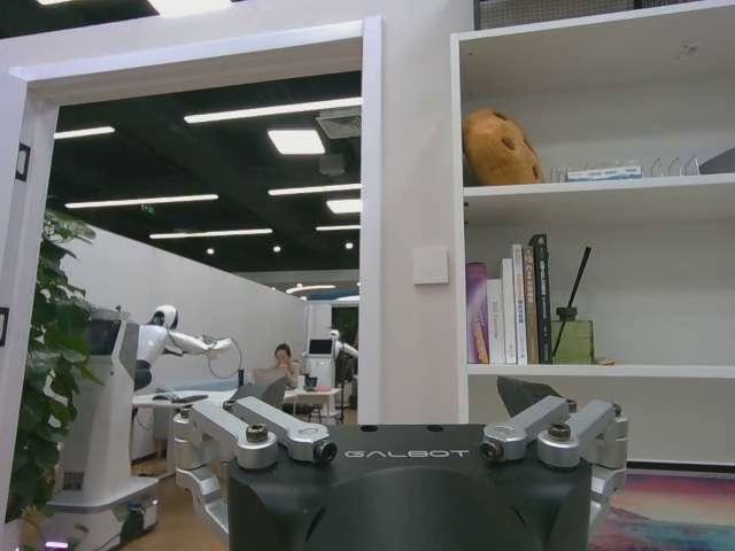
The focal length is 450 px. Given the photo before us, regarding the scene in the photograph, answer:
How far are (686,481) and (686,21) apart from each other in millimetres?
852

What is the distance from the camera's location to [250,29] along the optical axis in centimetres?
135.4

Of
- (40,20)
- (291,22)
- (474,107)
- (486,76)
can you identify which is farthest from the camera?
(40,20)

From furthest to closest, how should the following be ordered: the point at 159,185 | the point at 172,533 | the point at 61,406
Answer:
the point at 159,185, the point at 172,533, the point at 61,406

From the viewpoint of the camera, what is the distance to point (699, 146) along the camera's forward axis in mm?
1036

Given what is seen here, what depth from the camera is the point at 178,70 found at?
55.30 inches

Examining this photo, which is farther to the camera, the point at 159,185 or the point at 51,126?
the point at 159,185

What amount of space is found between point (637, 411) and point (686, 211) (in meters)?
0.443

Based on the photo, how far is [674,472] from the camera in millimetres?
643

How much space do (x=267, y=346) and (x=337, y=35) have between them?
17.734 ft

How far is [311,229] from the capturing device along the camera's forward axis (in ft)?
21.370

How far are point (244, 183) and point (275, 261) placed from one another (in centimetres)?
121.1

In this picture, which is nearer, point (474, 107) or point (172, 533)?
point (474, 107)

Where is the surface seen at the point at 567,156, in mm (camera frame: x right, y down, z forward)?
(492, -302, 1094)

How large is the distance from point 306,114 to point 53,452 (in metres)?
4.002

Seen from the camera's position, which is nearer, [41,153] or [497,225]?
[497,225]

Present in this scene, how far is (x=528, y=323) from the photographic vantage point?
0.878 meters

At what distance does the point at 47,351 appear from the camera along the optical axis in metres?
1.844

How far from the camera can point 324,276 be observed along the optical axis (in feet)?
20.511

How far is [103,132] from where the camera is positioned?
4.768 meters

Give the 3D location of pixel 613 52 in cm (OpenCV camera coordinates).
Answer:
(54.0, -49.8, 97.5)

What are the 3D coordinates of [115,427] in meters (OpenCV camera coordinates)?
(-1.366, 0.802, 2.464)

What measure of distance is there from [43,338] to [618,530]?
230.0cm
